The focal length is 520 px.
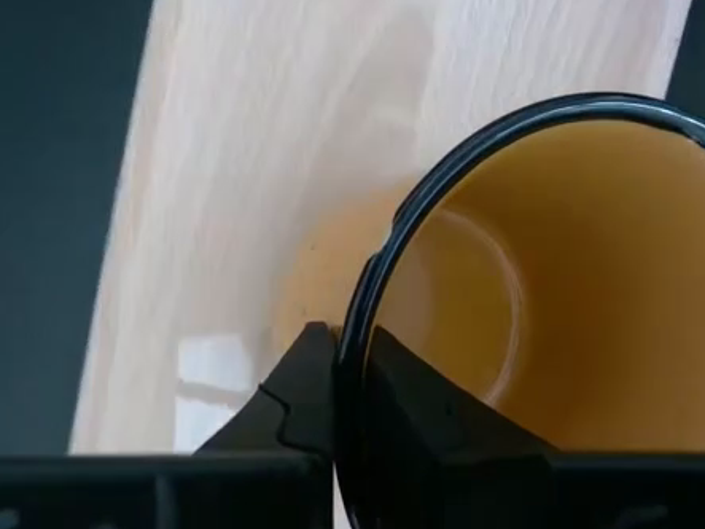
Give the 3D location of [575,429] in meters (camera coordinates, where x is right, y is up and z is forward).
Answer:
(0.062, -0.046, 0.151)

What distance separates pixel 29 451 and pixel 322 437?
229mm

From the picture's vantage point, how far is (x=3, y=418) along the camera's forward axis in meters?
0.221

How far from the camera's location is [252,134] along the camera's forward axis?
18.2 centimetres

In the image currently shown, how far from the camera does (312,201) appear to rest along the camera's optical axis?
0.616ft

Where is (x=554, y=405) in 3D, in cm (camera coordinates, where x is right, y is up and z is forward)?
(5.9, -4.2, 16.0)

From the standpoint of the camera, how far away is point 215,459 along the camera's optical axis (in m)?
0.035

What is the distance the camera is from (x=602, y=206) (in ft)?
0.432

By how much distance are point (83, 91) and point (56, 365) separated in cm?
12.4

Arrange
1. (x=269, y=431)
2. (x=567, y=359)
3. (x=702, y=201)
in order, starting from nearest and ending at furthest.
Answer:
(x=269, y=431)
(x=702, y=201)
(x=567, y=359)

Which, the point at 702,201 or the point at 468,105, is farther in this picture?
the point at 468,105

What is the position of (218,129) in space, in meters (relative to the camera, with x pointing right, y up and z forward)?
(-0.048, 0.048, 0.179)

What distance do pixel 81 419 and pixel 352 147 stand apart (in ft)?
0.464

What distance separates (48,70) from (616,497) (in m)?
0.248

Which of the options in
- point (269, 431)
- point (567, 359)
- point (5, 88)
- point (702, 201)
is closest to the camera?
point (269, 431)

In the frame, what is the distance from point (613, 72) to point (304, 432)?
195mm

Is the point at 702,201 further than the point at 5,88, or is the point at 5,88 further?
the point at 5,88

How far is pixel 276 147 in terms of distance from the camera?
0.184 meters

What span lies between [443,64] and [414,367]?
0.462ft

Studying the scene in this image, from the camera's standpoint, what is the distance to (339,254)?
191 millimetres

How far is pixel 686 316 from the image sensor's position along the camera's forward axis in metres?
0.132

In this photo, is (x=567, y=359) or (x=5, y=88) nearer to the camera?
(x=567, y=359)

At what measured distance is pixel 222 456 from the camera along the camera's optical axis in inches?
1.39
